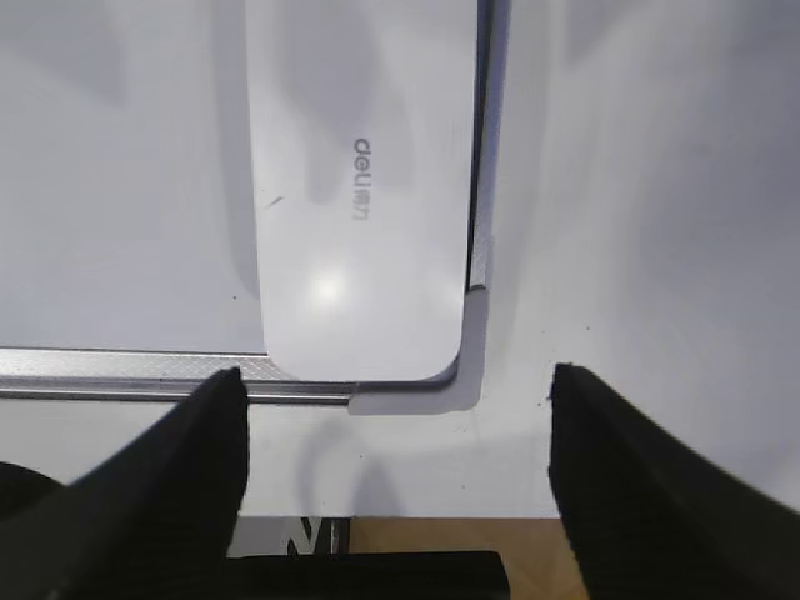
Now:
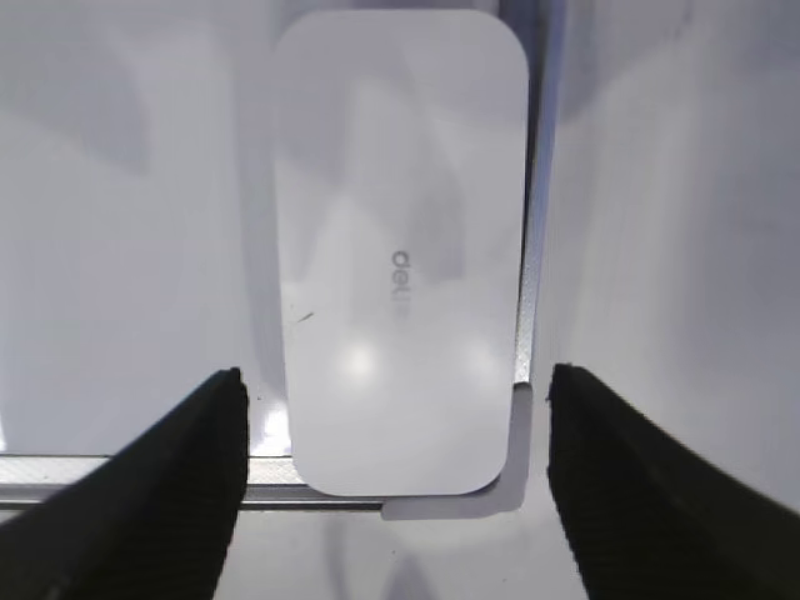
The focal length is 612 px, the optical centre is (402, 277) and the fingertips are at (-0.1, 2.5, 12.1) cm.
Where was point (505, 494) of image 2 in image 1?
[462, 391]
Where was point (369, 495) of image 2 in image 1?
[336, 381]
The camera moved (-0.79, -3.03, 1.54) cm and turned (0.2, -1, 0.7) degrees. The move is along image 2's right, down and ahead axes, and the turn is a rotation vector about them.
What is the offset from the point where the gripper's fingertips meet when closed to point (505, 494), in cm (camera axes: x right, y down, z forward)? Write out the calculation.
In image 1: (462, 391)
Lens distortion: small
With the camera's turn undone = (462, 391) rotated by (-0.2, 1, -0.7) degrees = (474, 393)
Shift in y = 393 - 494 = -101 px
Pixels from centre = 393 - 277 = 116 px
Depth = (focal length × move down - pixels from centre × move ahead) / shift = (612 × (-3.03) - 116 × 1.54) / (-101) = (-1854.36 - 178.64) / (-101) = -2033 / (-101) = 20.1 cm
Right of the camera = (x - centre x) × depth / focal length = (505 - 402) × 20.1 / 612 = 3.4 cm
Down from the camera = (y - centre y) × depth / focal length = (494 - 277) × 20.1 / 612 = 7.1 cm
From the fingertips = (right, down, depth) - fingertips = (3.4, 7.1, 20.1) - (-0.1, 2.5, 12.1) = (3.5, 4.6, 8.0) cm
Is that point where the fingertips would close? no
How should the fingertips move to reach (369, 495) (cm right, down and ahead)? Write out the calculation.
In image 1: (336, 381)
Lens distortion: small
With the camera's turn undone = (336, 381) rotated by (-0.2, 1, -0.7) degrees = (348, 384)
Shift in y = 384 - 495 = -111 px
Pixels from centre = 384 - 277 = 107 px
Depth = (focal length × move down - pixels from centre × move ahead) / shift = (612 × (-3.03) - 107 × 1.54) / (-111) = (-1854.36 - 164.78) / (-111) = -2019.14 / (-111) = 18.2 cm
Right of the camera = (x - centre x) × depth / focal length = (369 - 402) × 18.2 / 612 = -1.0 cm
Down from the camera = (y - centre y) × depth / focal length = (495 - 277) × 18.2 / 612 = 6.5 cm
From the fingertips = (right, down, depth) - fingertips = (-1.0, 6.5, 18.2) - (-0.1, 2.5, 12.1) = (-0.9, 4.0, 6.1) cm
Is that point where the fingertips would close? no
